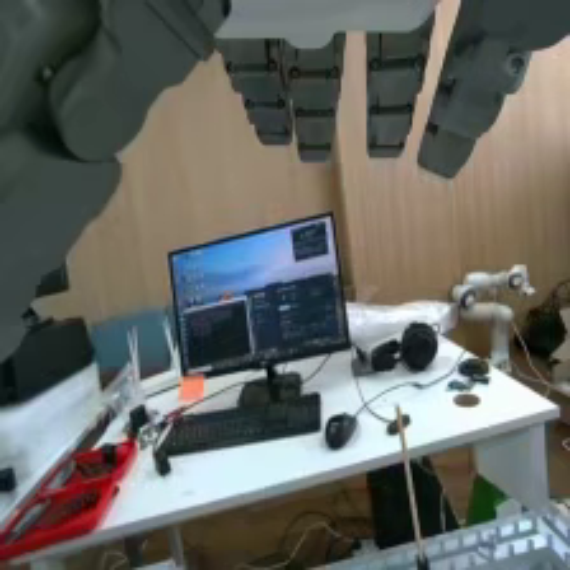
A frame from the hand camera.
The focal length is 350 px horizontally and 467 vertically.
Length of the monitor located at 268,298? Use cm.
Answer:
My estimate is 52.0 centimetres.
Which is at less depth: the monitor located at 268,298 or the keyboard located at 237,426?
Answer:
That would be the keyboard.
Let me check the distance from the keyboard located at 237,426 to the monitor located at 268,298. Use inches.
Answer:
Roughly 11.9 inches.
